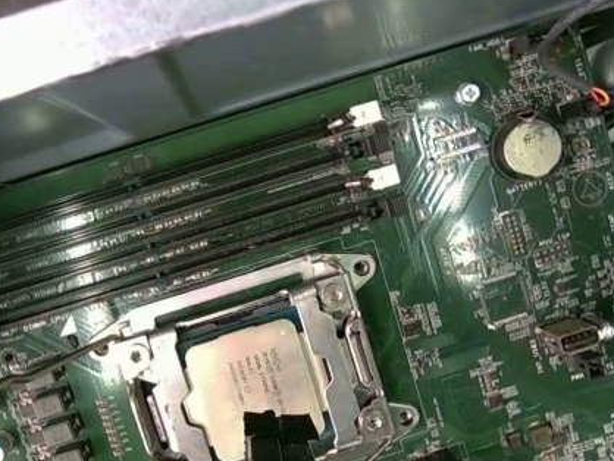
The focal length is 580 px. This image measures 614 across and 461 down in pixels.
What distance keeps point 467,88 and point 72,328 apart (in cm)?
15.9

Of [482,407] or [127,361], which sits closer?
[127,361]

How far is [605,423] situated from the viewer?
22.2 centimetres

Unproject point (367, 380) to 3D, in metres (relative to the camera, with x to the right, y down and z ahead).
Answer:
(0.020, 0.051, 0.202)

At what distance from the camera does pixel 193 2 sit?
0.048m

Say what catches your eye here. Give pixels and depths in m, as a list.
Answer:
- green circuit board [508,339]: 0.214 m

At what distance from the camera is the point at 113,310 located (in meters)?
0.195

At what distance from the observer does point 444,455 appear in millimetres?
213

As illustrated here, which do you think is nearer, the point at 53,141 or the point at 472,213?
the point at 53,141

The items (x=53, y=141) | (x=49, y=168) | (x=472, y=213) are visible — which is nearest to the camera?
(x=53, y=141)

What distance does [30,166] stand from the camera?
0.579ft

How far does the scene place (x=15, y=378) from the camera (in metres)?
0.186

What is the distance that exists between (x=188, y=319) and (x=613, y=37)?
0.612ft

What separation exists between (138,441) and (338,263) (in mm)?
94

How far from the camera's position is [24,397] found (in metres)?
0.193

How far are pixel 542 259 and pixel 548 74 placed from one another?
0.211 ft

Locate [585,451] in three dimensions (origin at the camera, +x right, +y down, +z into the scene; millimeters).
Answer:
(99, 79, 222)

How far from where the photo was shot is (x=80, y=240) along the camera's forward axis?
0.191 meters
